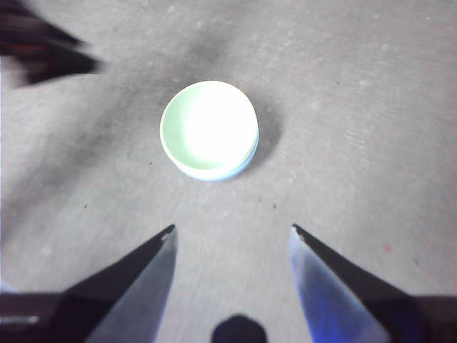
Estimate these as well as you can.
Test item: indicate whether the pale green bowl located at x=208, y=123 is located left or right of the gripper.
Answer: Left
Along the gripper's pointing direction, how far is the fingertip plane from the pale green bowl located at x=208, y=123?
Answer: 15.9 in
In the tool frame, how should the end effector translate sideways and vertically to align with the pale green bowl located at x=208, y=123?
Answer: Left 1.6 in / down 1.7 in
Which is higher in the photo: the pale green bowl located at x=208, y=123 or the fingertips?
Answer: The pale green bowl located at x=208, y=123
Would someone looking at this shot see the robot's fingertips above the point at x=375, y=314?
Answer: Yes
